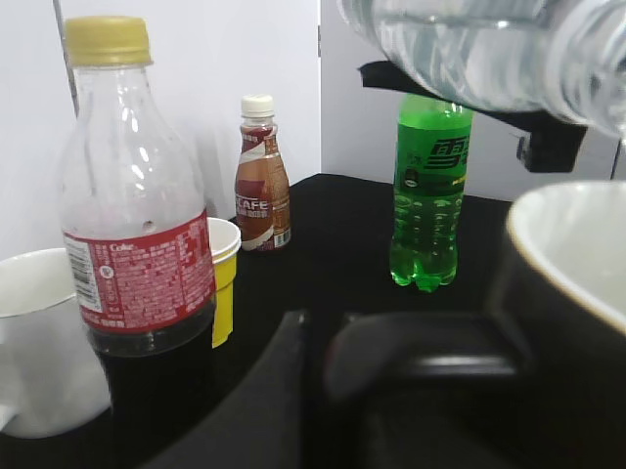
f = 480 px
- the small brown-drink bottle at (262,191) measured width: 5 centimetres
- deeper of the cola bottle at (138,245) and the small brown-drink bottle at (262,191): the small brown-drink bottle
- range the white mug at (39,333) to the green soda bottle at (430,195): 28 centimetres
- the small brown-drink bottle at (262,191) max extent: 16 centimetres
